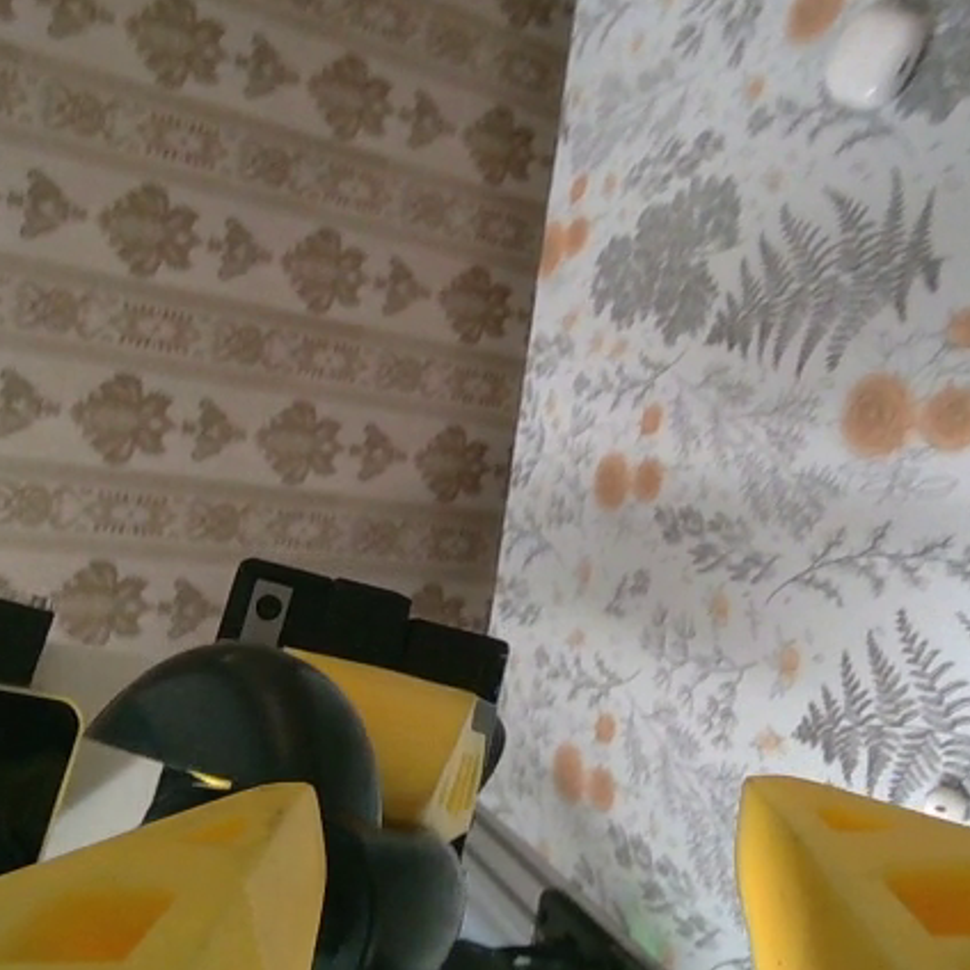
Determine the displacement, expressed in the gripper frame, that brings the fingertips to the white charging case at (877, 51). Estimate: 17.4 cm to the right, 7.8 cm up and 40.2 cm forward.
